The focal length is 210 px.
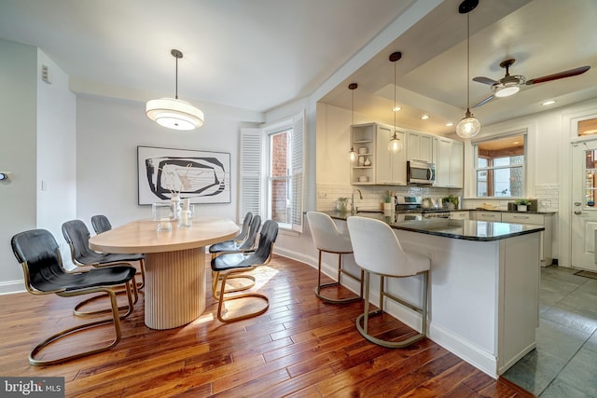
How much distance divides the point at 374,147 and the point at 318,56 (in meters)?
1.74

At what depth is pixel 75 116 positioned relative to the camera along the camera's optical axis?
3271 mm

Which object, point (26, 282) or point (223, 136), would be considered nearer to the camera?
point (26, 282)

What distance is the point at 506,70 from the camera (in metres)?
2.75

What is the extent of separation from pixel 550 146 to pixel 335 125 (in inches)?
151

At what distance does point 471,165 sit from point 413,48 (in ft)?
13.5

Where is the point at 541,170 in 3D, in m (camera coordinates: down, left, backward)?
(-0.52, -4.38, -3.80)

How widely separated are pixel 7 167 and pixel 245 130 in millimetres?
3095

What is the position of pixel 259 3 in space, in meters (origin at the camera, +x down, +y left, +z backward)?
(-1.72, 0.34, -1.85)

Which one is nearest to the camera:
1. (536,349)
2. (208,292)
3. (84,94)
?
(536,349)

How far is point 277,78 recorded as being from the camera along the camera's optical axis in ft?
10.2

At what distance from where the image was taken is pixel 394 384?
128cm

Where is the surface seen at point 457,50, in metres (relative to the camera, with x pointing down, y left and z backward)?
(-1.67, -1.80, -2.38)

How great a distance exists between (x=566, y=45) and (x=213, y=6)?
3.72m

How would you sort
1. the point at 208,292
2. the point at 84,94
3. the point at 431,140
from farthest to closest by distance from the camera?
the point at 431,140 → the point at 84,94 → the point at 208,292

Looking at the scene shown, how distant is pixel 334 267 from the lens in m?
2.96

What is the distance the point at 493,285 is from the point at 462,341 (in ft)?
1.62

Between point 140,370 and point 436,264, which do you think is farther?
point 436,264

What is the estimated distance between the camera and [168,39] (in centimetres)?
230

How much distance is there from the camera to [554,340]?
167 centimetres

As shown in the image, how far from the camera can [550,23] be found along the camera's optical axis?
79.5 inches

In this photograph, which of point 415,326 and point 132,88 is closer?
point 415,326

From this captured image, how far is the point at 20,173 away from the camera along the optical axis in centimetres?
245
